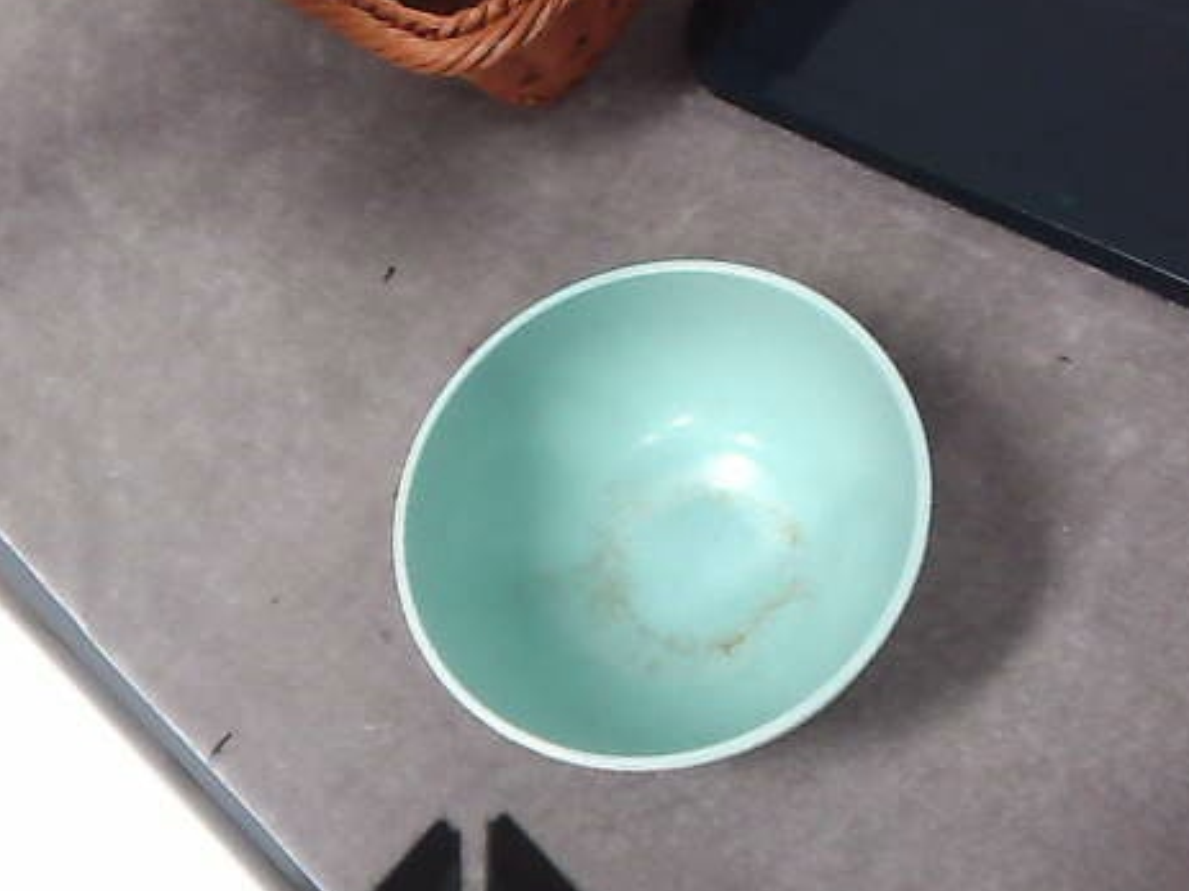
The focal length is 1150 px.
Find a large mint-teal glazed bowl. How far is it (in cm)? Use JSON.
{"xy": [666, 494], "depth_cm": 31.1}
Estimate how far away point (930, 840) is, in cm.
26.5
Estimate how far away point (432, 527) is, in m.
0.291
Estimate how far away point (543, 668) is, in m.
0.294
